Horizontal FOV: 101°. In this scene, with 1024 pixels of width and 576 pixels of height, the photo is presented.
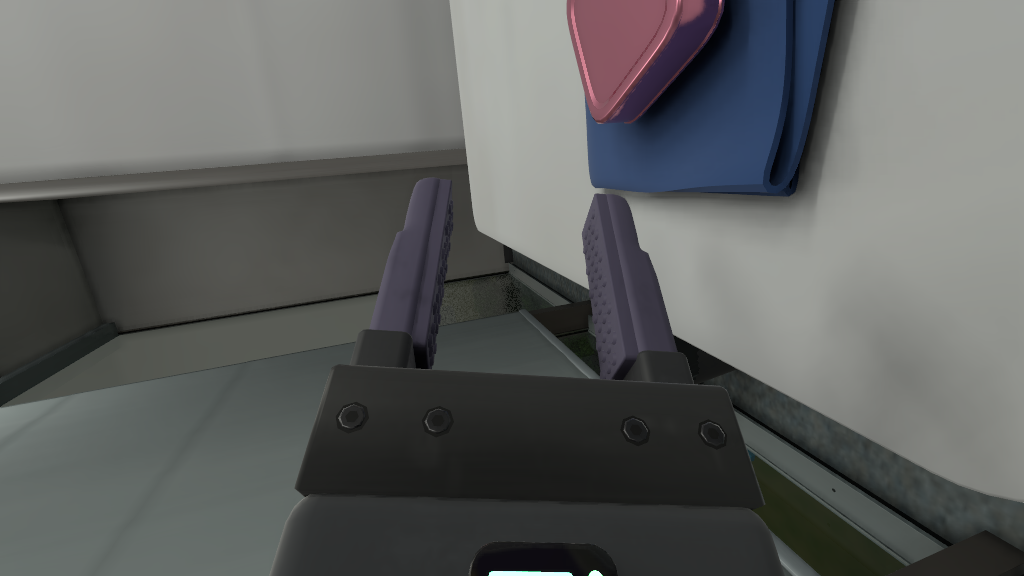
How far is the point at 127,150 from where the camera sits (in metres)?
0.778

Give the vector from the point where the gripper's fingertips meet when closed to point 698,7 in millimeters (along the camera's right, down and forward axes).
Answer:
(61, -71, 16)

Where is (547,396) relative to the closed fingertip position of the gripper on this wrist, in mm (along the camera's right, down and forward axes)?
(3, 42, -58)

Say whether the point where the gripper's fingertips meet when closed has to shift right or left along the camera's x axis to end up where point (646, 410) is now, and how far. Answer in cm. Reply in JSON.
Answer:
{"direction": "right", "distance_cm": 2.0}

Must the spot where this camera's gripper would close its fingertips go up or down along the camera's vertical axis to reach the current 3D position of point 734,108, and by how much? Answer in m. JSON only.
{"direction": "up", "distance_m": 0.043}

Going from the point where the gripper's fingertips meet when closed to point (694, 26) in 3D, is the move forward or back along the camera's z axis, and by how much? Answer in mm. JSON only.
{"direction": "forward", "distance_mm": 20}

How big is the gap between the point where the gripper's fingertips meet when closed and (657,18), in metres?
0.094

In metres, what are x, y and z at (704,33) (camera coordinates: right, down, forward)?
(0.069, -0.092, 0.152)

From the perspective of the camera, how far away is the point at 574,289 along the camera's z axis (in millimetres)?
2255

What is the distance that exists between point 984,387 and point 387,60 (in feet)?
3.204

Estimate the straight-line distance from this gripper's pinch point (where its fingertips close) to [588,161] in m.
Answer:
0.167

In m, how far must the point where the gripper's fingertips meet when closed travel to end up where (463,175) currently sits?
3.060

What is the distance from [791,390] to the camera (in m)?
0.169

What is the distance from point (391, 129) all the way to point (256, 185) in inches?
90.45

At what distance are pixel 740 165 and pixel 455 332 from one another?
167.8 cm

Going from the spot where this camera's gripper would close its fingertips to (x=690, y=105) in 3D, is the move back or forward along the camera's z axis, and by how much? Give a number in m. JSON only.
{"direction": "forward", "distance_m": 0.053}

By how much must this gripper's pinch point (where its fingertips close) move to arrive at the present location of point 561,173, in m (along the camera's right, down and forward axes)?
(0.038, -0.070, 0.221)

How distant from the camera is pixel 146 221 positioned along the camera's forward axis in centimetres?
258.2

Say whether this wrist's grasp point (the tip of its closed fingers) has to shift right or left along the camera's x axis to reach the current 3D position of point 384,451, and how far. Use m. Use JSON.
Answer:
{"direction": "left", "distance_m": 0.021}

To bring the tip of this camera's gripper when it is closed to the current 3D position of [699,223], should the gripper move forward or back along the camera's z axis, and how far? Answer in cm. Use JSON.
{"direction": "forward", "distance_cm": 7.5}
